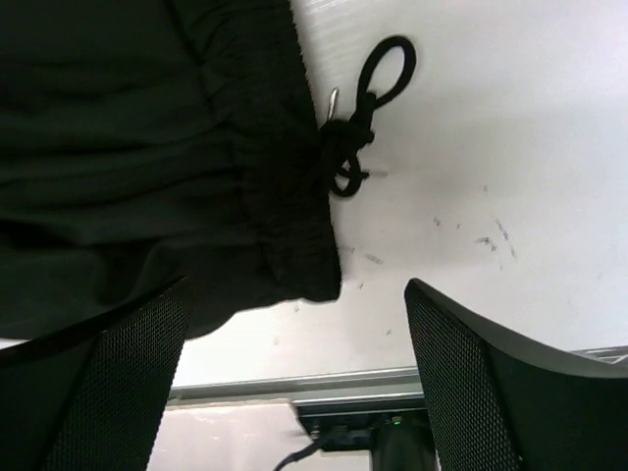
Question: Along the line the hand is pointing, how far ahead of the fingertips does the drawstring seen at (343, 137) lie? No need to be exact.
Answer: 6 cm

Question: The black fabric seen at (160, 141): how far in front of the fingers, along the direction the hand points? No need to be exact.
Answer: 6 cm

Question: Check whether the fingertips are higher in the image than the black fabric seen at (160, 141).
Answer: no

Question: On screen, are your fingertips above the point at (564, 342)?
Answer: yes

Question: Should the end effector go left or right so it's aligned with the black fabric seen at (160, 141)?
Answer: left

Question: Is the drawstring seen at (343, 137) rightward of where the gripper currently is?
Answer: yes

